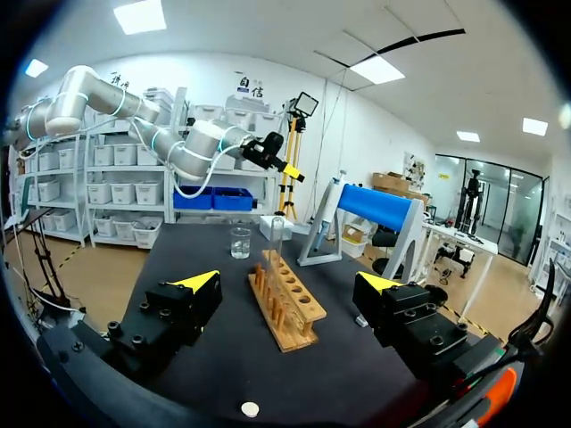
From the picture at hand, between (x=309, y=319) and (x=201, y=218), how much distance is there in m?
2.204

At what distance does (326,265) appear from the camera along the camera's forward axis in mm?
581

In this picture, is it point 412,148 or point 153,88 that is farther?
point 412,148

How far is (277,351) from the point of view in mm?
249

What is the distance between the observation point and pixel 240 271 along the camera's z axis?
1.612 feet

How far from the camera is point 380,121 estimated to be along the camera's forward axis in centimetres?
321.7

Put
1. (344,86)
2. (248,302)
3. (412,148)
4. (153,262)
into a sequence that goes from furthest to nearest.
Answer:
(412,148)
(344,86)
(153,262)
(248,302)

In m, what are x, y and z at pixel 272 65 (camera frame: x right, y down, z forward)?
(-0.244, -2.106, 2.180)

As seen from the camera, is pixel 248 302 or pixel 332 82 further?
pixel 332 82

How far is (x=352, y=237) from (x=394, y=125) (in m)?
2.903

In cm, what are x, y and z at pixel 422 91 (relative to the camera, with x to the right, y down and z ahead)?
(213.9, -187.9, 199.9)

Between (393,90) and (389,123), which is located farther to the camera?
(389,123)

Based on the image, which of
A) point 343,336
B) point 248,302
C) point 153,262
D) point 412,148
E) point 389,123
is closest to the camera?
point 343,336

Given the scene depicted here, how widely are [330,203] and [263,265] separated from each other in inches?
10.45

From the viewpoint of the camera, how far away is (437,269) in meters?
2.017

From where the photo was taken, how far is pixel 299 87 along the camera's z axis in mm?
2428

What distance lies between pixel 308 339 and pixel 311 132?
279.8cm

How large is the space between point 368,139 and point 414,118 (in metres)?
1.481

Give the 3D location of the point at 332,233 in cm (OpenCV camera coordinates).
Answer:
(71.3, 40.8, 303.8)

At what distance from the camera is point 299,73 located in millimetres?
2363

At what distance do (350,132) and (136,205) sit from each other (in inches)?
130.60

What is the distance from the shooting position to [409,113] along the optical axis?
119.42 inches

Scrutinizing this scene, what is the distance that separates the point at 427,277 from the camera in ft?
5.979
